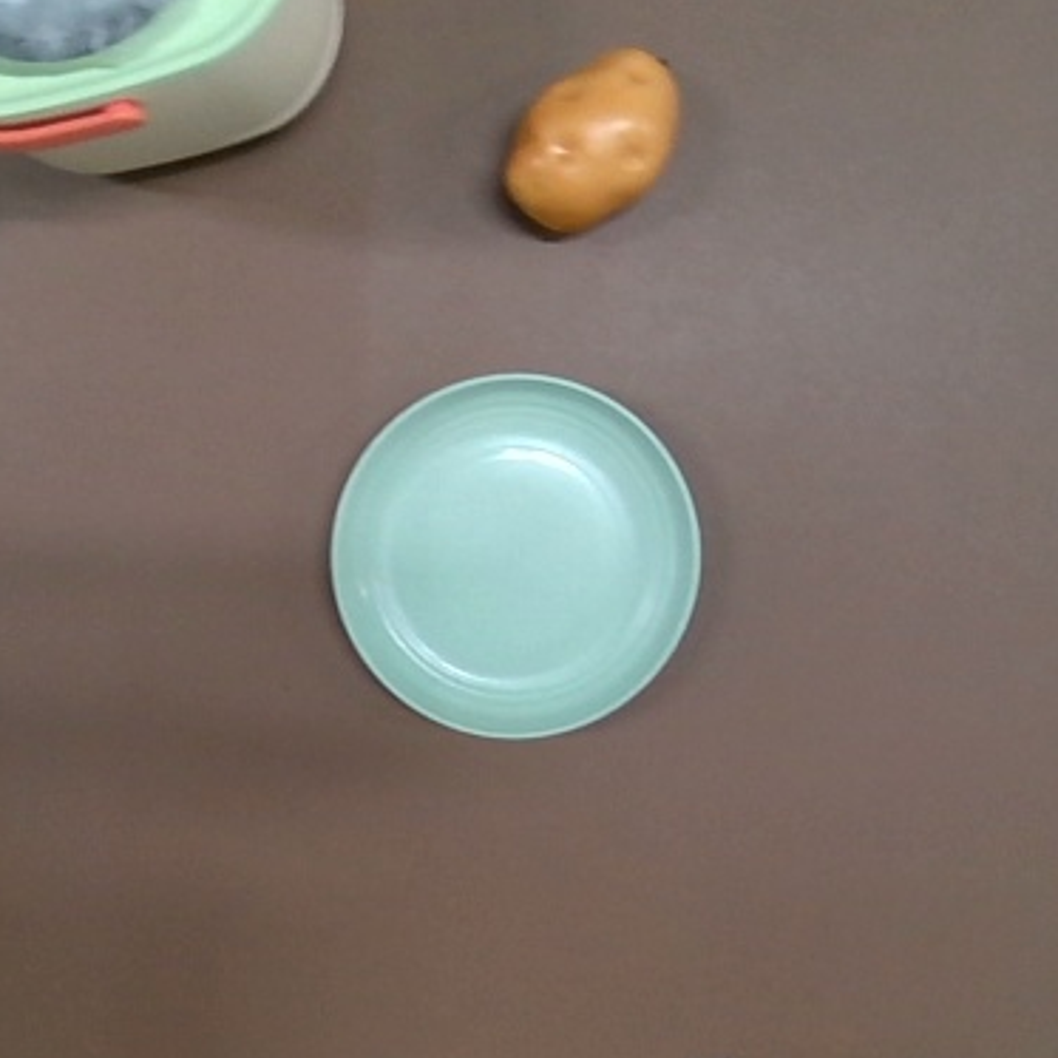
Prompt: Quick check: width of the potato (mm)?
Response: 93 mm

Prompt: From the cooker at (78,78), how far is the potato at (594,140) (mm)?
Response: 234 mm

